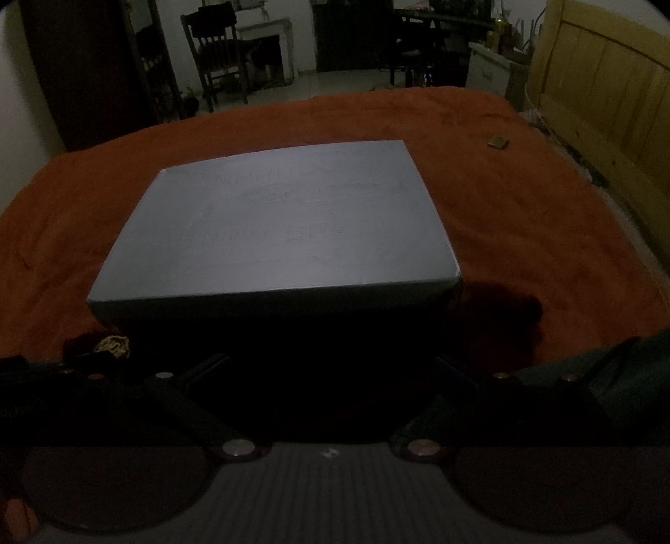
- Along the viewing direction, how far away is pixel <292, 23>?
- Maybe 240.0 cm.
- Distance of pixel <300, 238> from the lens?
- About 25.8 cm.
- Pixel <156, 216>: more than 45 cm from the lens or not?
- no
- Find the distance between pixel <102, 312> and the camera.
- 21.8 cm.
